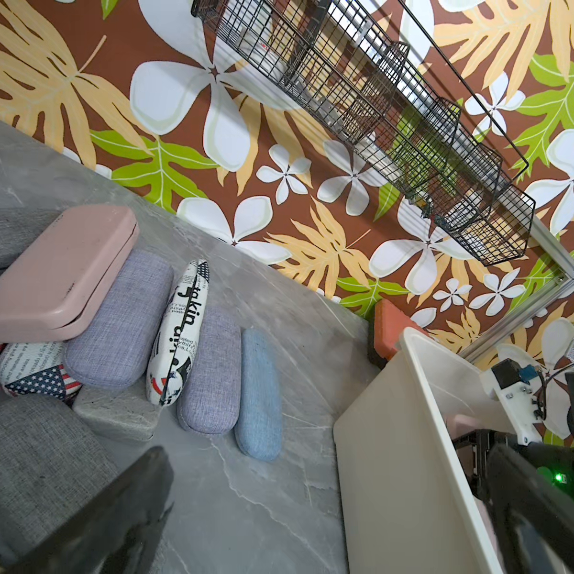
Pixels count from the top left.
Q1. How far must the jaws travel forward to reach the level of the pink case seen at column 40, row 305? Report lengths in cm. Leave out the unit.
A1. 14.4

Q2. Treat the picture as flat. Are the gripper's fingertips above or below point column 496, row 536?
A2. above

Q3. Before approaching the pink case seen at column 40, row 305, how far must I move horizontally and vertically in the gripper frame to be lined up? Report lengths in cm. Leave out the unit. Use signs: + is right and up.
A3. (-21.3, -3.4)

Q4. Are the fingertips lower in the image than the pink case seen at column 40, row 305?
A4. yes

